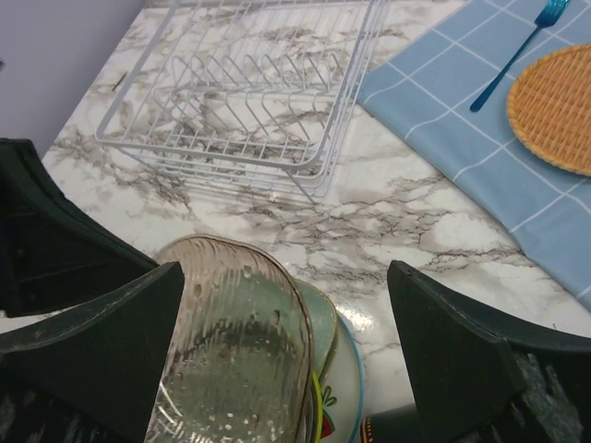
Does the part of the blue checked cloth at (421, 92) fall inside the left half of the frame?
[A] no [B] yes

[A] no

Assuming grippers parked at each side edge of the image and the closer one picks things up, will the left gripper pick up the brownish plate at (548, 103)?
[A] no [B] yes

[A] no

